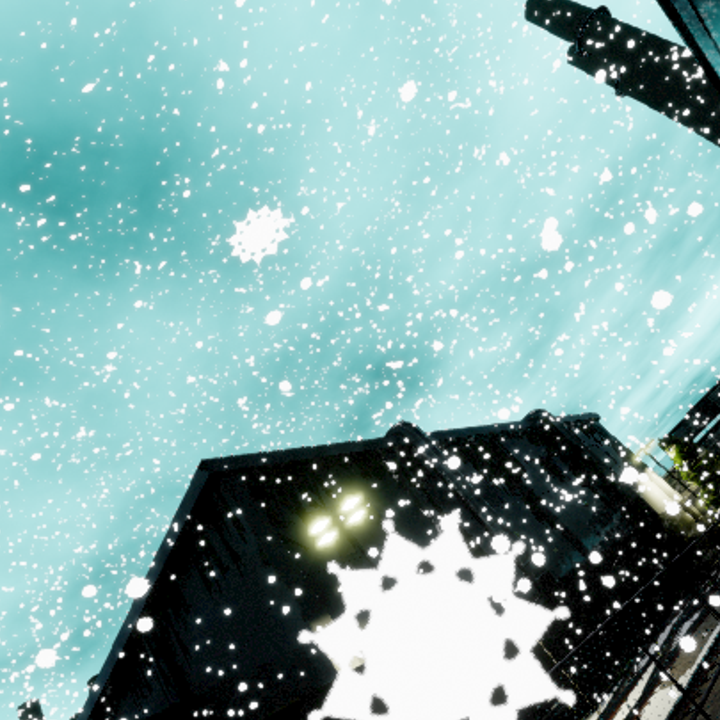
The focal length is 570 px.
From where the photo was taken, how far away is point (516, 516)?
106ft

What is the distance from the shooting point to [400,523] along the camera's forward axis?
26.9 m

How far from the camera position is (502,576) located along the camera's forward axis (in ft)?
1.43

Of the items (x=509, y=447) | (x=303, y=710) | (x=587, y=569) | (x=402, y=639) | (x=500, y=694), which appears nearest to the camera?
(x=402, y=639)

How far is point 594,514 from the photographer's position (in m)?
37.5

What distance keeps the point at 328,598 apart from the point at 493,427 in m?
20.9

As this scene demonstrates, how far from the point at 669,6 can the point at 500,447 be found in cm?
3816

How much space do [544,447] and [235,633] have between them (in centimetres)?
2814

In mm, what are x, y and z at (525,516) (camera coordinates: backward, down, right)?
(-32901, 9509, 9974)

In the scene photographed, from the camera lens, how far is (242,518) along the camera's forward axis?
21.9m

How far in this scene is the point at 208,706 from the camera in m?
24.2

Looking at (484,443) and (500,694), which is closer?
(500,694)

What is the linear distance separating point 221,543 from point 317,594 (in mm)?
5128

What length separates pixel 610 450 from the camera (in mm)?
49323

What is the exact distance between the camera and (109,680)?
28634 millimetres

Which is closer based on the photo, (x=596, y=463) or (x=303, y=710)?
(x=303, y=710)

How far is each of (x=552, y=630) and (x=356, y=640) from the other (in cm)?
2952

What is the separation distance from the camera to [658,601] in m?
32.1

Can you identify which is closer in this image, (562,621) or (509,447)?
(562,621)

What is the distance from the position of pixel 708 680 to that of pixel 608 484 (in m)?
31.5

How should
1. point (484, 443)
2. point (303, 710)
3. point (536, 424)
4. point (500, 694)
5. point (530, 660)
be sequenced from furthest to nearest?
point (536, 424) → point (484, 443) → point (500, 694) → point (303, 710) → point (530, 660)

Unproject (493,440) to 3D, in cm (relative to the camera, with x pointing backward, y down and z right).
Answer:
(-3906, 579, 945)

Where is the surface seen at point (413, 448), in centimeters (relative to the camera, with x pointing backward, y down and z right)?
(-3212, 524, 314)
